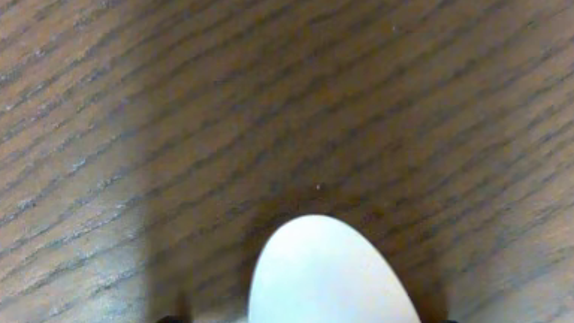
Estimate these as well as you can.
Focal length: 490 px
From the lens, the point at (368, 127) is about 9 cm away.
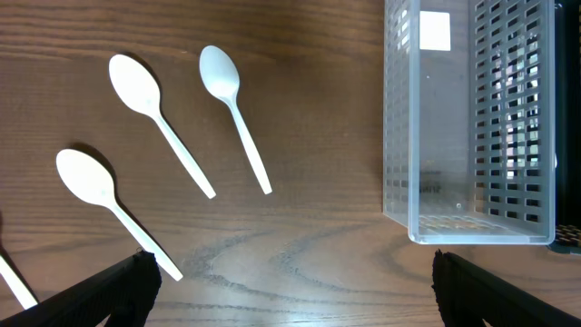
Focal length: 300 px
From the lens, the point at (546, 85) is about 25 cm away.
